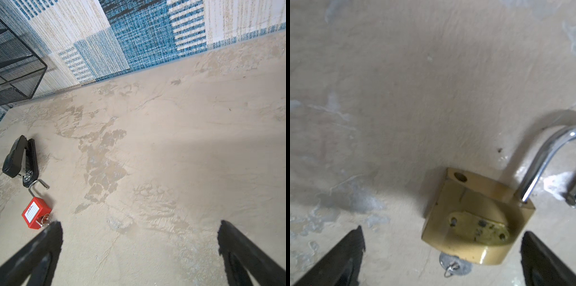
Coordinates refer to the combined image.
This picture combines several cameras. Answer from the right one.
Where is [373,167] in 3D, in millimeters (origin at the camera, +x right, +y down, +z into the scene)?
(-32, 12, 103)

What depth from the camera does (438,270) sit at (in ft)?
0.425

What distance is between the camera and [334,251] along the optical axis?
3.09 inches

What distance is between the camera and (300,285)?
65 mm

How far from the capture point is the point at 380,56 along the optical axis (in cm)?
8.2

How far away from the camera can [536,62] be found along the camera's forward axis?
8.0 centimetres

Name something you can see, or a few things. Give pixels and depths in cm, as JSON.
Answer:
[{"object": "small silver key", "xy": [455, 264], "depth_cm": 12.6}, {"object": "brass padlock", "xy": [477, 219], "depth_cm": 8.8}]

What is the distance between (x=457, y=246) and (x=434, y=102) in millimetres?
67

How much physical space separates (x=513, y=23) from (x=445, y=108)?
0.145 ft

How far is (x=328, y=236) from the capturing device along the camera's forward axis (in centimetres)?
12.2

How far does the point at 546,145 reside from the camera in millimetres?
93

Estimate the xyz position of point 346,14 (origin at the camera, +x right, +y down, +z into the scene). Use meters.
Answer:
(-0.035, -0.049, 0.077)

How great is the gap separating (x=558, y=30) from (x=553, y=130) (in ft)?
0.139

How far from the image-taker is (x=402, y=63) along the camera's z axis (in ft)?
0.271

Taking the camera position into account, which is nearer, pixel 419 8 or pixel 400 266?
pixel 419 8

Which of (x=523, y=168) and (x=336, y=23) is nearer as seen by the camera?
(x=336, y=23)

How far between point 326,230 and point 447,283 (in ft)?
0.286

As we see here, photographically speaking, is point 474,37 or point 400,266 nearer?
point 474,37
